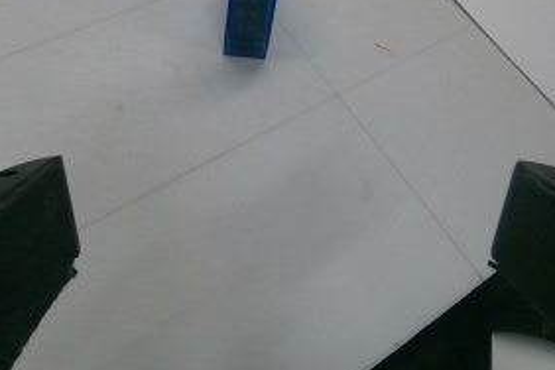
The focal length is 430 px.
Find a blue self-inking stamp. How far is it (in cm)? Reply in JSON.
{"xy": [254, 38], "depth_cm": 19.7}
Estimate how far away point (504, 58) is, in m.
0.228
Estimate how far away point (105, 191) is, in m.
0.174
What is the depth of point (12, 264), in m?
0.069
